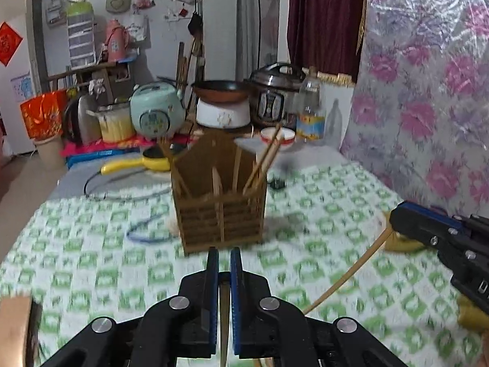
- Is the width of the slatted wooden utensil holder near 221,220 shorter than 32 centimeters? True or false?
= True
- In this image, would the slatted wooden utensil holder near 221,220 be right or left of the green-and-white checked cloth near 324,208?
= left
